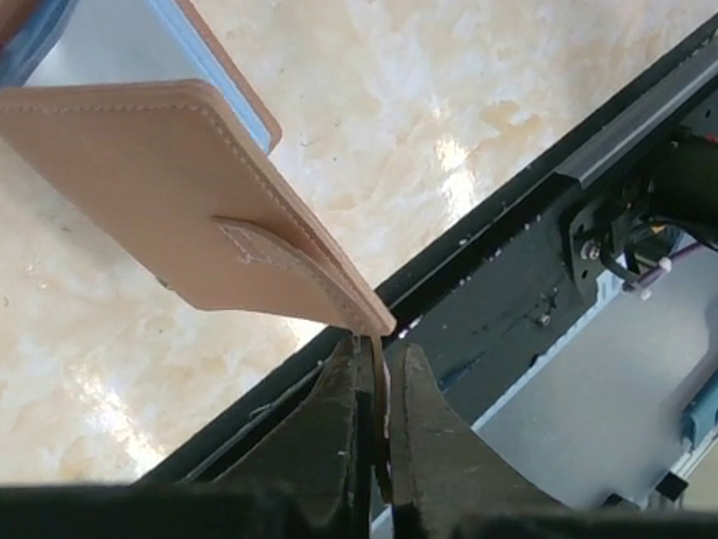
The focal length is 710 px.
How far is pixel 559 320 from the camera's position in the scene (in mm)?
478

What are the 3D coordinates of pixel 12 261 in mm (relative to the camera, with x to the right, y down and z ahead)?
(-113, -3, 234)

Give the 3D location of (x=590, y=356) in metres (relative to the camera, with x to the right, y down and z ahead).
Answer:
(0.178, 0.067, 0.541)

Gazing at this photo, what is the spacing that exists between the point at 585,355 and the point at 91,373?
0.383 m

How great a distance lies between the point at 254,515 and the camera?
3.3 cm

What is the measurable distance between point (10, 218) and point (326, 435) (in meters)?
0.176

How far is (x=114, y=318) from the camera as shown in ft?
0.876

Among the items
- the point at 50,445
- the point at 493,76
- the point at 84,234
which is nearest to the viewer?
the point at 84,234

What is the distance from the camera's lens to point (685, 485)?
790 mm

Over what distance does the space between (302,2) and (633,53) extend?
0.791ft

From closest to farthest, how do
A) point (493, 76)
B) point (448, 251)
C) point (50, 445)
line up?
point (50, 445)
point (493, 76)
point (448, 251)

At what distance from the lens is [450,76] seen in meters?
0.326

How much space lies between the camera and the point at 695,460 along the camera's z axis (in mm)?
858

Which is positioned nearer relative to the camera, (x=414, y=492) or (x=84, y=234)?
(x=414, y=492)

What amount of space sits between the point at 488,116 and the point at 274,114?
0.127 meters

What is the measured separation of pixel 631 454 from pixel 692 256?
0.738 ft

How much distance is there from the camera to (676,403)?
0.721 meters

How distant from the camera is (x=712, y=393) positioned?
29.31 inches

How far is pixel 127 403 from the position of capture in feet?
0.943

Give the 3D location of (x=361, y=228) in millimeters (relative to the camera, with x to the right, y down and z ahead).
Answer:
(1, -19, 331)

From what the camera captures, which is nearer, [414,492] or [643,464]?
[414,492]

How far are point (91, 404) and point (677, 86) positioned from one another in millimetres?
402
